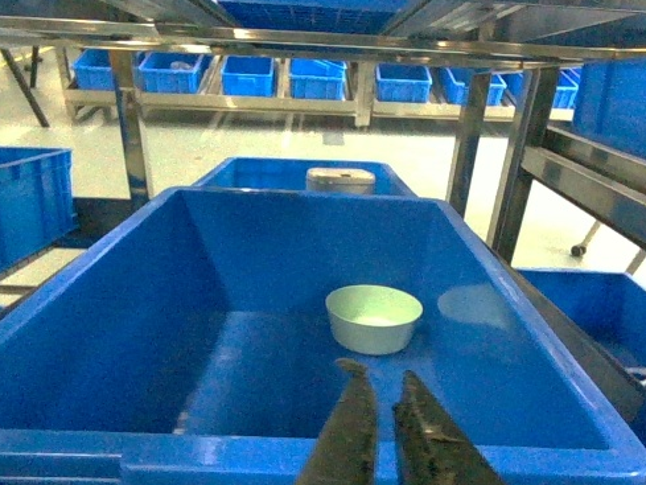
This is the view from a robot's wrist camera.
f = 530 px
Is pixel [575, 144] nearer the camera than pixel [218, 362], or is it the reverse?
pixel [218, 362]
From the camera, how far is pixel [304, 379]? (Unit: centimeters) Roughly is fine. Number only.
58
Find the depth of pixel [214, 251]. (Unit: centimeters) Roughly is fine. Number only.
70
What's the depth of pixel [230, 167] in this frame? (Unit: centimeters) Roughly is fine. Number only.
102
